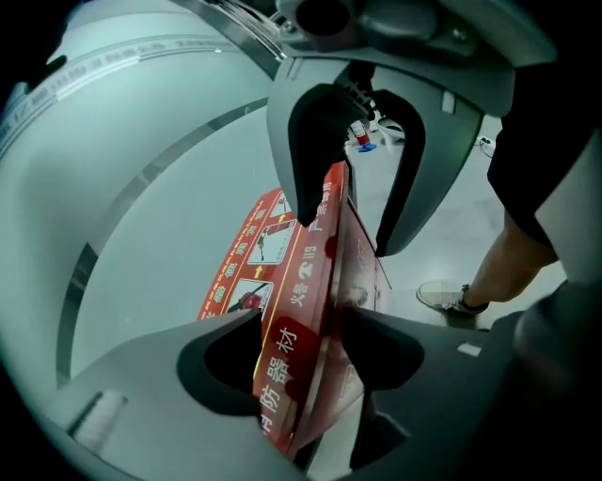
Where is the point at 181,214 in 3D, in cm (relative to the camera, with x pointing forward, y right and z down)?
(25.4, -26.3, -5.4)

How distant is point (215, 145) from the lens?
0.332 metres

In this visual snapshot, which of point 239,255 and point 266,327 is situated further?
point 239,255

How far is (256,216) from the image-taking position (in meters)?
0.235

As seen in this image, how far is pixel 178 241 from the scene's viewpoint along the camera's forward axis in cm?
24.3

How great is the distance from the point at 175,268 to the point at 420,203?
367mm

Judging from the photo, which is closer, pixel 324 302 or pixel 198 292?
pixel 324 302

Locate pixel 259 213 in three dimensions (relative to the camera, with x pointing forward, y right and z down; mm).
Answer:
(236, -72, -44)

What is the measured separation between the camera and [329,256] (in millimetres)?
105

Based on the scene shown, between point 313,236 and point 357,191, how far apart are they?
3.245ft

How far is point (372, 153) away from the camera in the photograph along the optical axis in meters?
1.116

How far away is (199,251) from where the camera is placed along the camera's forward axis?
27.6 centimetres

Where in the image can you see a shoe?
(447, 297)

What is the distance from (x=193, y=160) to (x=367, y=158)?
132.5 cm

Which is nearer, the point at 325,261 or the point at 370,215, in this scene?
the point at 325,261

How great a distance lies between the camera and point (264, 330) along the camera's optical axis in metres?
0.088

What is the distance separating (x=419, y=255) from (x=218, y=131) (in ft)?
2.709

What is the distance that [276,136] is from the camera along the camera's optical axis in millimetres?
71
